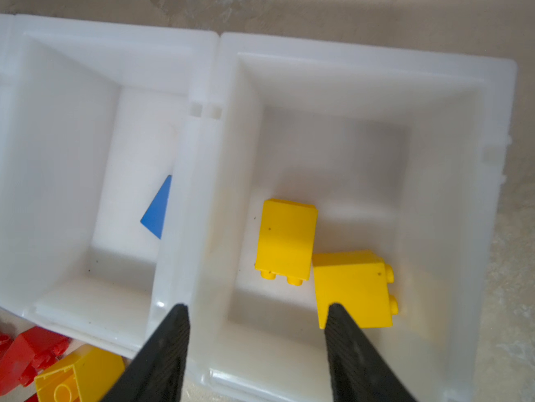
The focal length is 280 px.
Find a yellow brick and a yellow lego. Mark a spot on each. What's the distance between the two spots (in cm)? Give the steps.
Yellow brick: at (76, 381), depth ≈ 17.3 cm
Yellow lego: at (288, 222), depth ≈ 16.0 cm
Offset in the image plane ≈ 16.3 cm
Depth offset = 17.3 - 16.0 = 1.3 cm
Distance = √(offset in the image plane² + depth offset²) = √(16.3² + 1.3²) = 16.4 cm
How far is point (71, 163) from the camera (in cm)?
19.2
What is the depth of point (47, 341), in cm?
20.5
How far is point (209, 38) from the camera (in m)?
0.129
